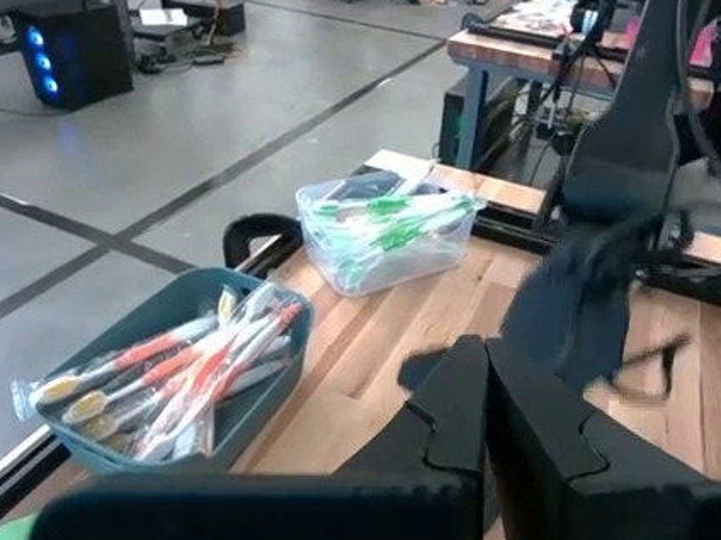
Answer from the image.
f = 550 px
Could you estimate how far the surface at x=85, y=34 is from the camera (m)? Roughly 3.49 m.
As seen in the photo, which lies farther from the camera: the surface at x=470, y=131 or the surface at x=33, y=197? The surface at x=33, y=197.
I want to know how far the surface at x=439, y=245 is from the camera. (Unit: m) Roughly 0.71 m.
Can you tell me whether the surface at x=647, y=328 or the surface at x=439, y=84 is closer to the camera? The surface at x=647, y=328.
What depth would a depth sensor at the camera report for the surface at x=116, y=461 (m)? Roughly 0.42 m.
